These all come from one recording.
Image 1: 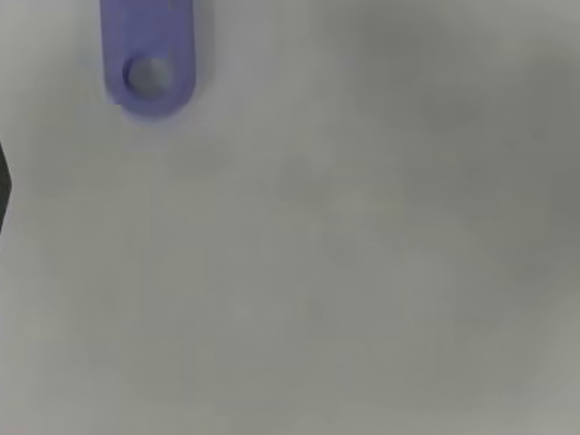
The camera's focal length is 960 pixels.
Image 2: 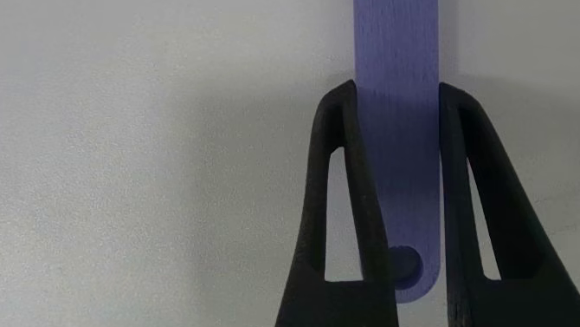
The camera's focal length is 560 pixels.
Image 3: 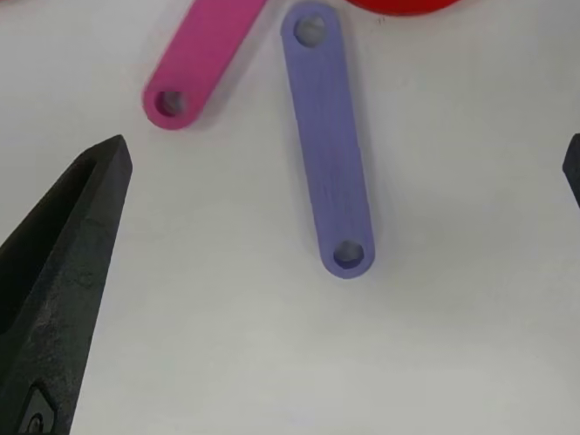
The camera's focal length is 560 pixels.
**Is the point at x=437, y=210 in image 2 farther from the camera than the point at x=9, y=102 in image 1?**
nope

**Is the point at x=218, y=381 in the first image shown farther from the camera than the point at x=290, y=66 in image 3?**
yep

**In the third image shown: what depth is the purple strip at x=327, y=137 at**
approximately 175 mm

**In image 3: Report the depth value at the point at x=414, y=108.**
approximately 178 mm

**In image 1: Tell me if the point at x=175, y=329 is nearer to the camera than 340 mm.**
yep

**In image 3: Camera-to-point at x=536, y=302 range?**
approximately 194 mm

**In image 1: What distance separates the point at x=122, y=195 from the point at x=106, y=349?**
approximately 32 mm

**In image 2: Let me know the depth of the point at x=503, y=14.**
approximately 117 mm

